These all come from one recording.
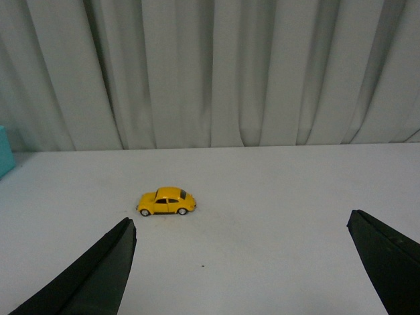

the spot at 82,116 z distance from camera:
61.7 cm.
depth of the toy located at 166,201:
45.2 cm.
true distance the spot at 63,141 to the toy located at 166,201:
37.6 cm.
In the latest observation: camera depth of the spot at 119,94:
59.5 cm.
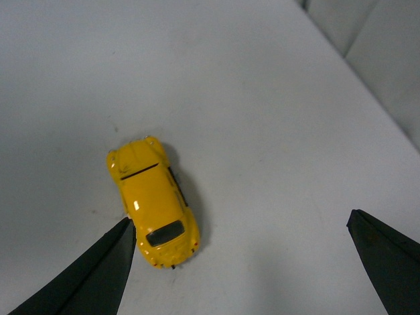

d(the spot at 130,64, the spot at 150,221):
17.9 cm.
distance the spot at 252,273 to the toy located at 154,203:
9.3 cm.
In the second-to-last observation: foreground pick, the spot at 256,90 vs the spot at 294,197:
The spot at 294,197.
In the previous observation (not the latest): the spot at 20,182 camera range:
58.1 cm.
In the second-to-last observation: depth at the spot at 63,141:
66.2 cm.
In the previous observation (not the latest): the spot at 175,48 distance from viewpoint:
54.1 cm.
